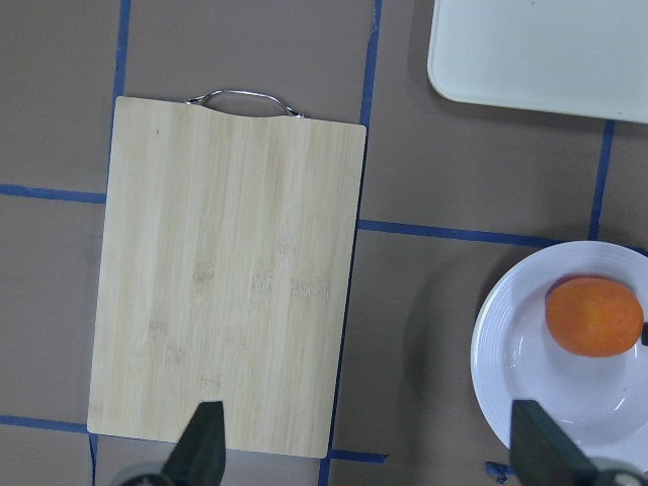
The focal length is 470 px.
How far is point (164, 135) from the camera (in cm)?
45.2
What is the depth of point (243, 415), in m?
0.471
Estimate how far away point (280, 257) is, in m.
0.459
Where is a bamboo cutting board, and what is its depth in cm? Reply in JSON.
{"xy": [228, 274], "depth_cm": 46.1}
